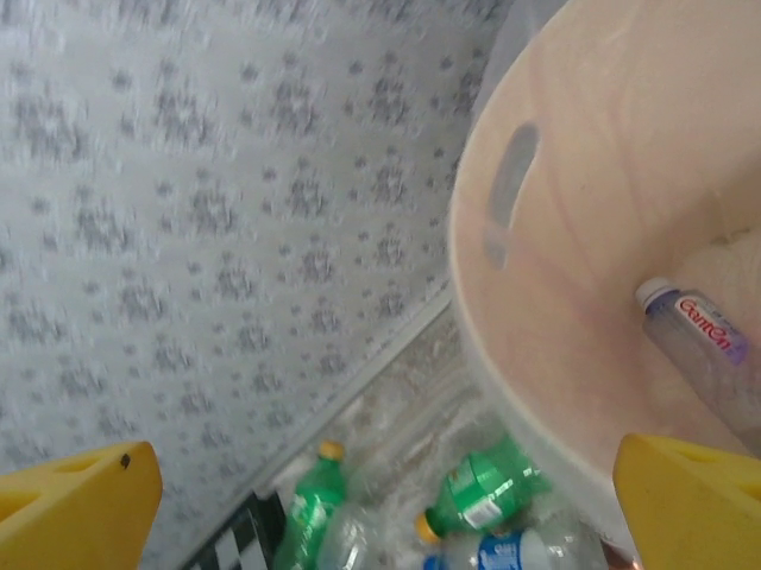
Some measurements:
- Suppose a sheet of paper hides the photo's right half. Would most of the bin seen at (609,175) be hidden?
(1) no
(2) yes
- (2) yes
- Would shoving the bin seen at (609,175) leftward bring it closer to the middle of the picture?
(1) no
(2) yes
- (2) yes
